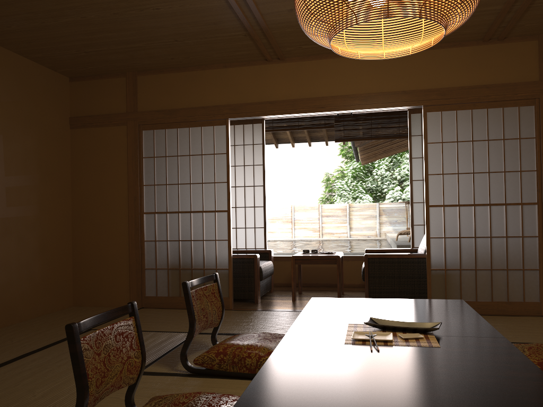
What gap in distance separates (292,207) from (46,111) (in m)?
8.26

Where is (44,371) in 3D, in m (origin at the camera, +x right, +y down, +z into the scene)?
(-1.40, 0.98, 2.89)

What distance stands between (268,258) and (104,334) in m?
3.93

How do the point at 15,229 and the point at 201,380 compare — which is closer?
the point at 201,380

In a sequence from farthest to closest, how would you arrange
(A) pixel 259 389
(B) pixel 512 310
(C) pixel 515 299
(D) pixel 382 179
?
(D) pixel 382 179 → (C) pixel 515 299 → (B) pixel 512 310 → (A) pixel 259 389

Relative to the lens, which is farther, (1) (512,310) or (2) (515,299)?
(2) (515,299)

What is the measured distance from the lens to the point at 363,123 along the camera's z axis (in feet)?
20.4

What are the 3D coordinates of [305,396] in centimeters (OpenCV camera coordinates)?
(11, 57, 146)

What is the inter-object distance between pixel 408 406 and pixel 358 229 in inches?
430

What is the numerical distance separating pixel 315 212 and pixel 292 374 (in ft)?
35.4

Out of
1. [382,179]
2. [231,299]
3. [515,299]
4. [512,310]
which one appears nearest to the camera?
[512,310]

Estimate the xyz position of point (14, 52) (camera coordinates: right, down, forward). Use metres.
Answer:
(-2.38, -1.49, 4.36)

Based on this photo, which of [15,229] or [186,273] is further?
[186,273]

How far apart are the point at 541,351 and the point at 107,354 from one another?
223 centimetres

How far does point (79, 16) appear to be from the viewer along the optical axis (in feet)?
11.9

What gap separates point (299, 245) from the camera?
32.7 feet

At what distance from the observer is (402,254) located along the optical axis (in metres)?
4.75

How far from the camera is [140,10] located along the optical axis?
3.54 m

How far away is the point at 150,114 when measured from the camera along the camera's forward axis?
16.2 ft

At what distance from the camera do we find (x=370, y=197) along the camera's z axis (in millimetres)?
15848

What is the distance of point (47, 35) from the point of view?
3967 mm

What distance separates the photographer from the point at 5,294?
4180 mm

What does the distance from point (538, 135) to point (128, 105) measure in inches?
158
